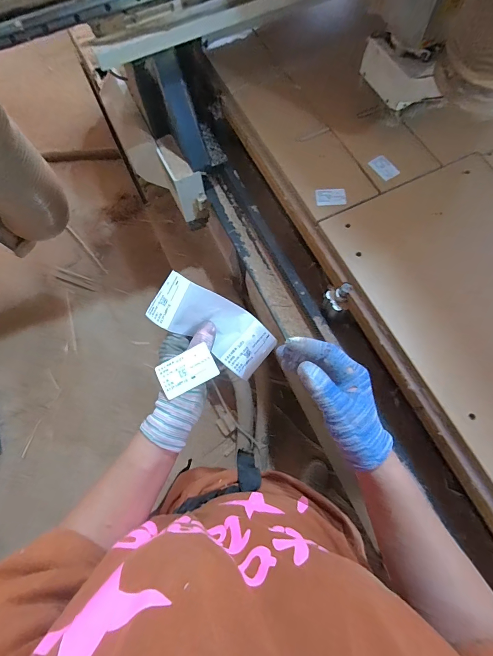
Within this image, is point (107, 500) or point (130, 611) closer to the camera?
point (130, 611)

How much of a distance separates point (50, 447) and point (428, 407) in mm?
1372

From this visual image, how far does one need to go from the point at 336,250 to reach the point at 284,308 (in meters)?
0.196

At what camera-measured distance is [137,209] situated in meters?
1.664

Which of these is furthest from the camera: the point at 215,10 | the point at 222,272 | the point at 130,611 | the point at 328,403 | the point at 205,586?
the point at 222,272

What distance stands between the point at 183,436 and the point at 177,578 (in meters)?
0.146

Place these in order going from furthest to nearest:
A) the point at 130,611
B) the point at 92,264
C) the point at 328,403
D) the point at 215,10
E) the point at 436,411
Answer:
the point at 92,264
the point at 215,10
the point at 436,411
the point at 328,403
the point at 130,611

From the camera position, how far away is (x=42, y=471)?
52.10 inches

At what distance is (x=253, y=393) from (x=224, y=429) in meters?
0.264

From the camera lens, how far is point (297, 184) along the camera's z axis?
71.5 cm

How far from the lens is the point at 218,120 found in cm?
93.1

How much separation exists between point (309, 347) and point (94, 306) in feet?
4.603

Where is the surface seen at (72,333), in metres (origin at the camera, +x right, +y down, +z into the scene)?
(-0.768, 0.023, 1.494)

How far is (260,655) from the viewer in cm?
19.8

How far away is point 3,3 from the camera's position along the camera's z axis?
571mm

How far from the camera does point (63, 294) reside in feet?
5.010

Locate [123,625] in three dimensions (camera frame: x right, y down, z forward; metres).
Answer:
(-0.074, 0.177, 0.202)

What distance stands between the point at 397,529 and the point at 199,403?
23.0 centimetres

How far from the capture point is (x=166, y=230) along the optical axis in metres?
1.288

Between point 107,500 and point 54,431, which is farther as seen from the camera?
point 54,431

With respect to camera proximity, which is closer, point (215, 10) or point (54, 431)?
point (215, 10)

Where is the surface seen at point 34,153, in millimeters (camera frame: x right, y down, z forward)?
(-564, -463, 900)

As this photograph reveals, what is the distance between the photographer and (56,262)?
171.7cm
